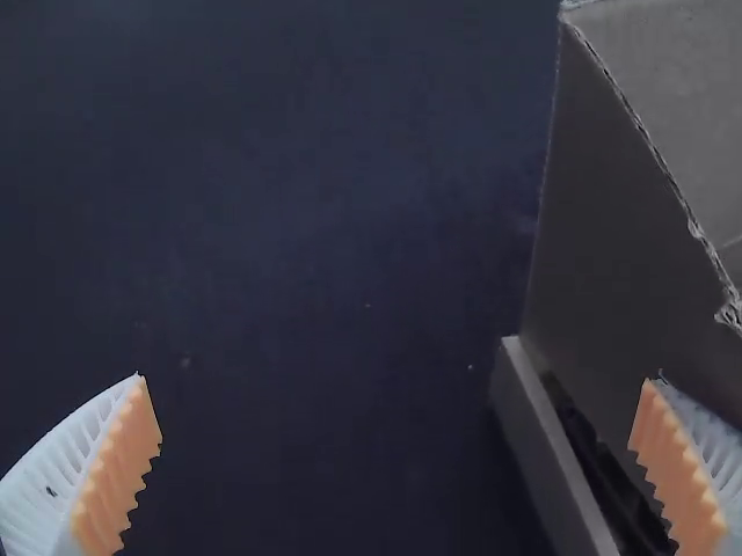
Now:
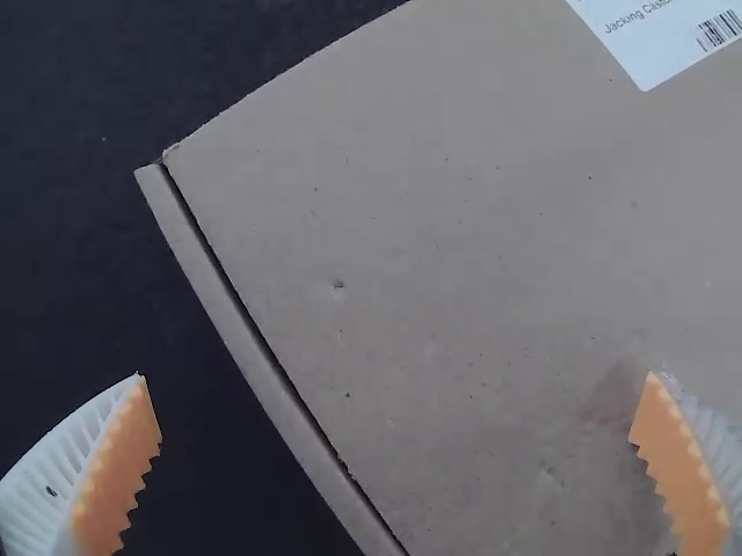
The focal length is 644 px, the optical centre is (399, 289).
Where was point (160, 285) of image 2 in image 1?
[407, 440]
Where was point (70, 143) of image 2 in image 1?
[328, 297]
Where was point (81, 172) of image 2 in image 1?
[340, 327]
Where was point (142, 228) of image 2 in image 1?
[396, 391]
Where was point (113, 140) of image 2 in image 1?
[374, 309]
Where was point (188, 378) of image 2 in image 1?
[419, 515]
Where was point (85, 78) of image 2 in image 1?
[346, 242]
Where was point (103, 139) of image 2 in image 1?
[364, 305]
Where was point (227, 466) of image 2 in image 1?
out of view
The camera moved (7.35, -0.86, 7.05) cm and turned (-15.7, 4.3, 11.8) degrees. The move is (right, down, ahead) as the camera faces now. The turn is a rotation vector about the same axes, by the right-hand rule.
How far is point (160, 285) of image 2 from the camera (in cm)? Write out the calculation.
Same point in image 1: (407, 440)
Lens distortion: too large to triangulate
Estimated depth ≈ 21.5 cm
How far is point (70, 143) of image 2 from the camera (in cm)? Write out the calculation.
Same point in image 1: (328, 297)
Lens distortion: too large to triangulate
Estimated depth ≈ 22.8 cm
